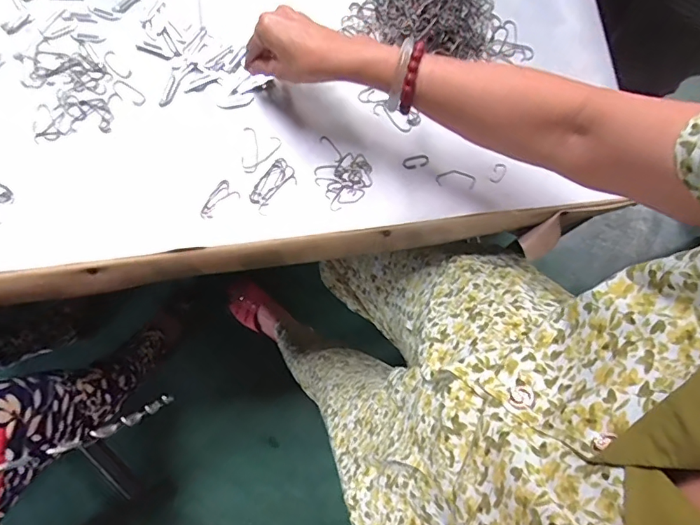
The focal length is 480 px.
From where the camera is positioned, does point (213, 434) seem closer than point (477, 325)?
No

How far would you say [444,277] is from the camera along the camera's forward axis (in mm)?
547

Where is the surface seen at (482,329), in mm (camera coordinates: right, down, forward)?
(127, 64, 450)

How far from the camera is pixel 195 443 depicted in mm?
1169

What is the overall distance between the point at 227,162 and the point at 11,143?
238 mm

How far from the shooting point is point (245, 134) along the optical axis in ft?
1.739

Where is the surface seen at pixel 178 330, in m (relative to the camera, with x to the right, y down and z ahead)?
(-0.424, 0.169, 1.208)

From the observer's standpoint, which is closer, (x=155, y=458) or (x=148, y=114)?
(x=148, y=114)

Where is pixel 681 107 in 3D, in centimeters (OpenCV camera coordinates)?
(21.7, -10.2, 30.3)

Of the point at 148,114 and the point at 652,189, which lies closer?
the point at 652,189

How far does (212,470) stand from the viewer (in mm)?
1169

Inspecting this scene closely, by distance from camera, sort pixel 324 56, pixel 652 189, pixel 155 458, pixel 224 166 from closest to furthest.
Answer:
pixel 652 189, pixel 324 56, pixel 224 166, pixel 155 458

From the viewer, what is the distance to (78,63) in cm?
55.6

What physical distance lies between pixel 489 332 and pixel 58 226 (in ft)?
1.515

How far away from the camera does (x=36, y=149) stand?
1.764ft

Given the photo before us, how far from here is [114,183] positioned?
0.531 m

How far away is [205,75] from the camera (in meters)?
0.542

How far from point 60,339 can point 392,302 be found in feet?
2.983

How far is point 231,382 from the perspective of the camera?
118.2 centimetres

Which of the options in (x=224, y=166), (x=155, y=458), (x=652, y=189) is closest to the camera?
(x=652, y=189)

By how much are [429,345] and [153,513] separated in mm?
969

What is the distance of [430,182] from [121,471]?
1024 mm

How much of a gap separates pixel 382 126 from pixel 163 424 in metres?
0.954
